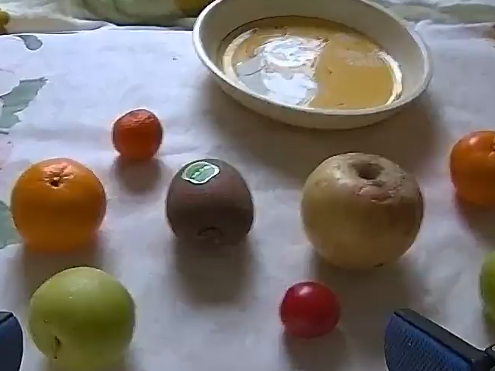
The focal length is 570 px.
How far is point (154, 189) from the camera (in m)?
0.373
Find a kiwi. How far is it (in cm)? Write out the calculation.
Position in the image: (208, 207)
Endpoints: (210, 158), (210, 245)
Size in the image = 245 - 158 = 87 px
Real size ~ 5.1 cm
Depth = focal length * real size / size in the image = 570 * 5.1 / 87 = 33.4 cm
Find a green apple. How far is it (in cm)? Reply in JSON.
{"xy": [82, 313], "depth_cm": 25.8}
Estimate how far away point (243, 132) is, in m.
0.414
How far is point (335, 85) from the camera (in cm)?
44.8
